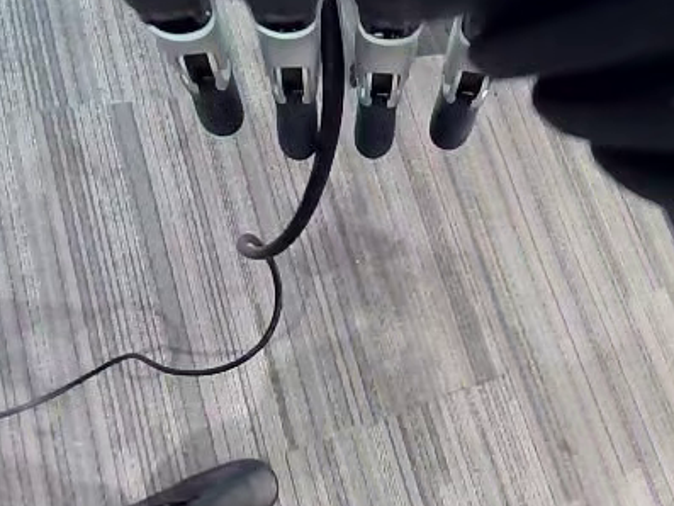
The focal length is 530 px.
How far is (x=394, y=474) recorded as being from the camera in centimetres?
60.9

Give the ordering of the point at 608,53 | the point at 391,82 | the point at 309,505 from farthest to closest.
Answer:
1. the point at 309,505
2. the point at 391,82
3. the point at 608,53

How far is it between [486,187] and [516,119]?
127 mm

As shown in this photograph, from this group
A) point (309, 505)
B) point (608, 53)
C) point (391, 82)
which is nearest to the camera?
point (608, 53)

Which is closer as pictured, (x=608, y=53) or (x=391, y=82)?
(x=608, y=53)

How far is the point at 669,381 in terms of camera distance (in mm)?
726

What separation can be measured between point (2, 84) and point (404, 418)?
2.035ft

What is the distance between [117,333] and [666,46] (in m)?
0.60

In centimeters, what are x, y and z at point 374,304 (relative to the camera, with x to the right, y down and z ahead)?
(4.7, 6.5, 66.1)

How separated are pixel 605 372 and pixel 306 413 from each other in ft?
1.32

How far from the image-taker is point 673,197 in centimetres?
8.1

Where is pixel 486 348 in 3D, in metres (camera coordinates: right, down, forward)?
(0.192, 0.124, 0.680)

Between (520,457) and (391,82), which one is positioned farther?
(520,457)

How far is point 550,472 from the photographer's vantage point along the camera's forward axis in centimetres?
64.7

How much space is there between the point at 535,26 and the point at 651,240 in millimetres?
827

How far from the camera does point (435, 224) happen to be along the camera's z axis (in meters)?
0.71

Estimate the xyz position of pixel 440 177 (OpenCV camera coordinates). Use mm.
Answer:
(144, -105, 734)

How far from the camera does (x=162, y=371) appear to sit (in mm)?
584

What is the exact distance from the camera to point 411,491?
60.7cm

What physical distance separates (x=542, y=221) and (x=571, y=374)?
212mm

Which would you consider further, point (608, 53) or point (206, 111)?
point (206, 111)

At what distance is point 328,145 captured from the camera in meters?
0.18

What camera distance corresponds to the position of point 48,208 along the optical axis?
0.60 metres
